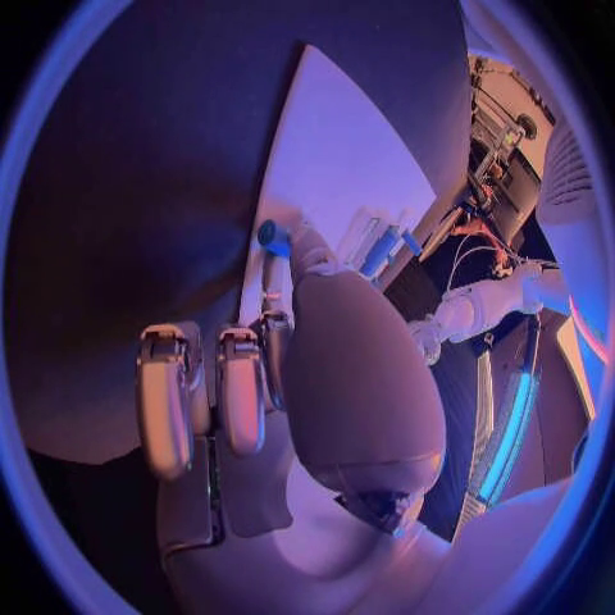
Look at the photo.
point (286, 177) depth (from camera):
3.5 in
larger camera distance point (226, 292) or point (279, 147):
point (226, 292)
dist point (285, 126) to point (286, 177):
1.0 in
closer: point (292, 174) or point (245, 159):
point (245, 159)
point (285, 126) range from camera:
2.6 in
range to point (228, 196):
3.1 in
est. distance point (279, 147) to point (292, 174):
0.7 in
